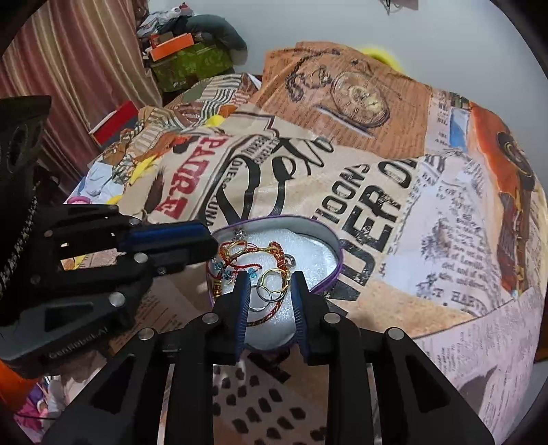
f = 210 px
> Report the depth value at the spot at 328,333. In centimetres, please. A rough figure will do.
About 7 centimetres
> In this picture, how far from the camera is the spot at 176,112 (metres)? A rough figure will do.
About 0.72 metres
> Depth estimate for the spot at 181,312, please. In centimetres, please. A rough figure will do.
About 16 centimetres
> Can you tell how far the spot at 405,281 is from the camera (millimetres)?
About 142 millimetres
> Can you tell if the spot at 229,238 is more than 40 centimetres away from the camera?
No
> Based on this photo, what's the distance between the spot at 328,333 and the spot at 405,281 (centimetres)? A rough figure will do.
About 11 centimetres
